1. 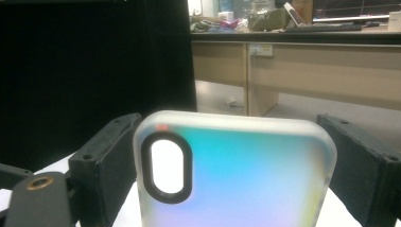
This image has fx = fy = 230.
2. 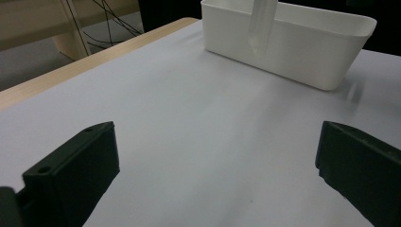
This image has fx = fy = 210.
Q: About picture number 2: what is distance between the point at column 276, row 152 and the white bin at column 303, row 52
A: 17 cm.
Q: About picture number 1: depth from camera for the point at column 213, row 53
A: 186 cm.
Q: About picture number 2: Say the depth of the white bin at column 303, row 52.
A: 31 cm.
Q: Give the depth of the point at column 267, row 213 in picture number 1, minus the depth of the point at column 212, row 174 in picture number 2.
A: -14 cm.
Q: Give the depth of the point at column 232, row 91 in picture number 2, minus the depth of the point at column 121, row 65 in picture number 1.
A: -106 cm.
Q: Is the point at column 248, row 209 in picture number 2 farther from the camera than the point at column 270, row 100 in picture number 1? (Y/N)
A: N.
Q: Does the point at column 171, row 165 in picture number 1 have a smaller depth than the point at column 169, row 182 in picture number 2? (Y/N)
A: Y.
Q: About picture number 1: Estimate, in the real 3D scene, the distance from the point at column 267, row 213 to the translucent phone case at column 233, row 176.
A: 2 cm.
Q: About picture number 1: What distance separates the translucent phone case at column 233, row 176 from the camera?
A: 8 cm.
